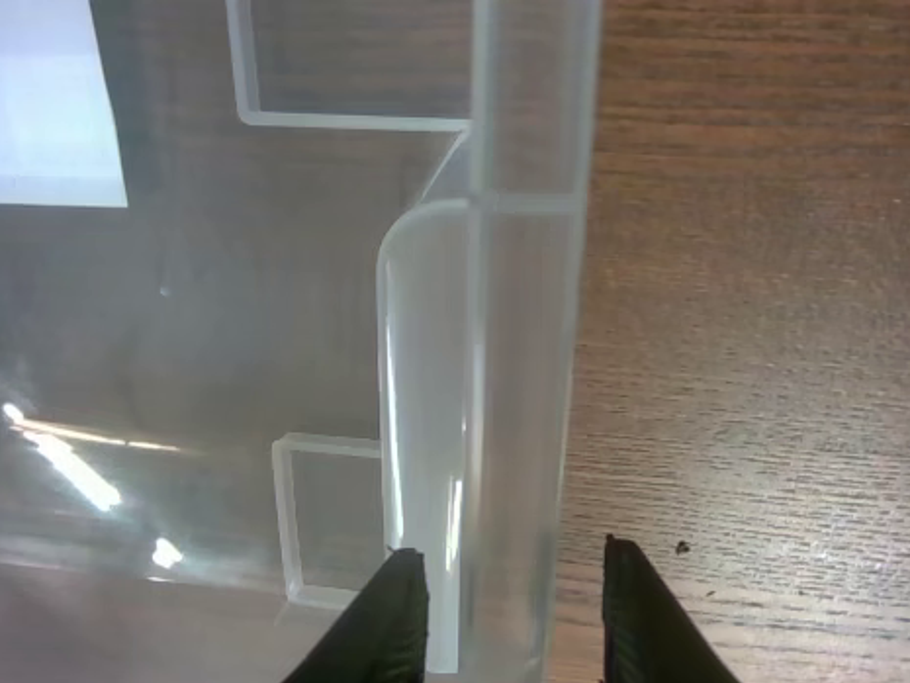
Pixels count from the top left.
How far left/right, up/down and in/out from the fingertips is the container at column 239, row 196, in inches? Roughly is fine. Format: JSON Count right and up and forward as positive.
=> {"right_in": -3, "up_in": 1, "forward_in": 5}
